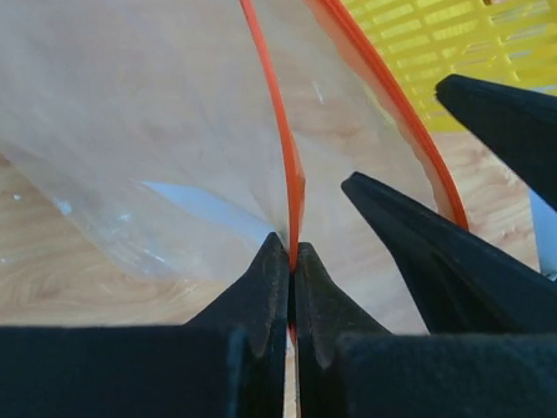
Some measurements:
Looking through the camera, the spot at <316, 156> is about 0.457 m away.
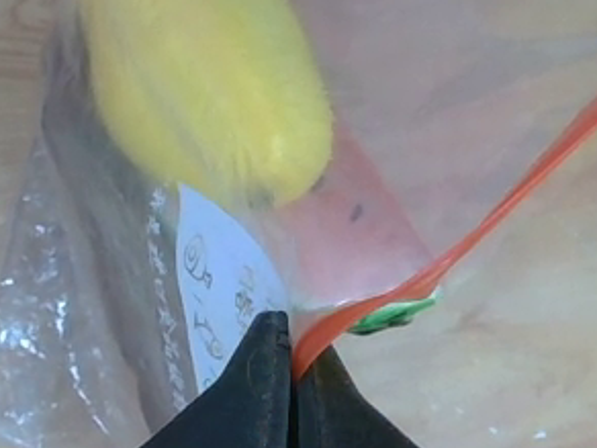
Looking through the camera, the spot at <3, 5> is about 0.329 m away.
